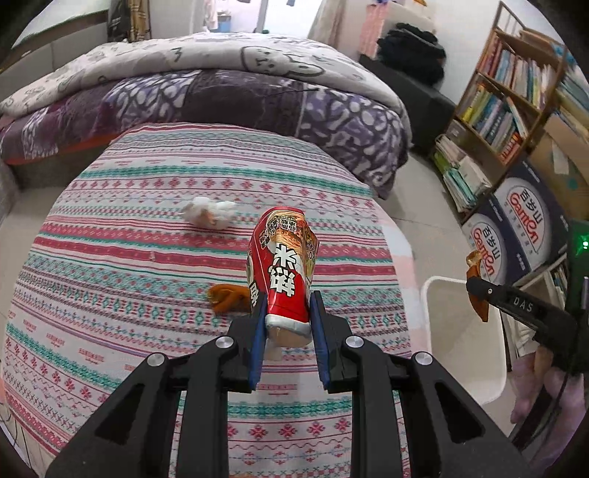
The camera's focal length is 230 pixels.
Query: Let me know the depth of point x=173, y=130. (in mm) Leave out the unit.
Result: 393
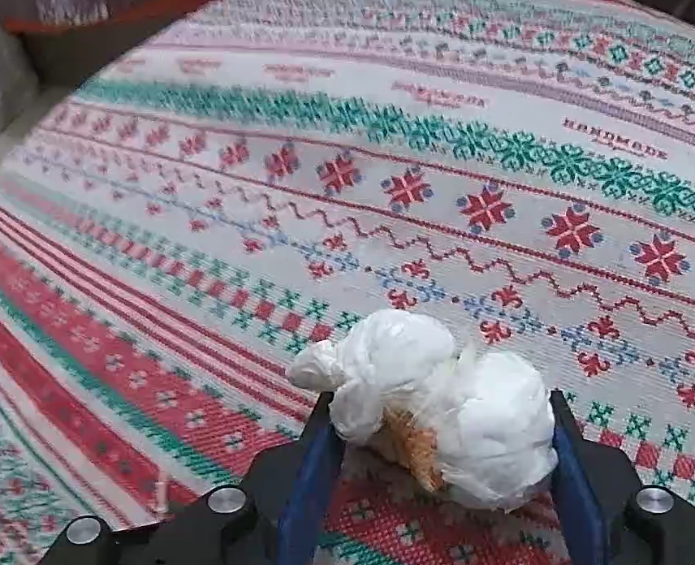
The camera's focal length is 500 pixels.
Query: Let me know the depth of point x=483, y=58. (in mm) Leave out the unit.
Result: 201
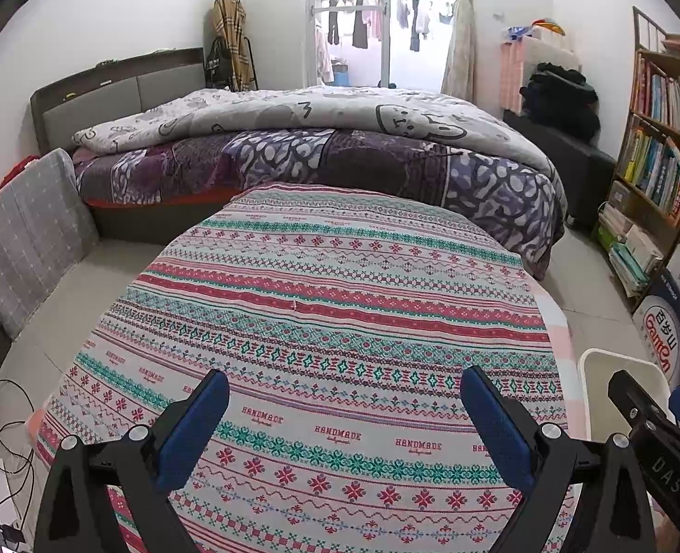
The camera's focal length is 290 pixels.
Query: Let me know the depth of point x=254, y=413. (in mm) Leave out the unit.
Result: 233
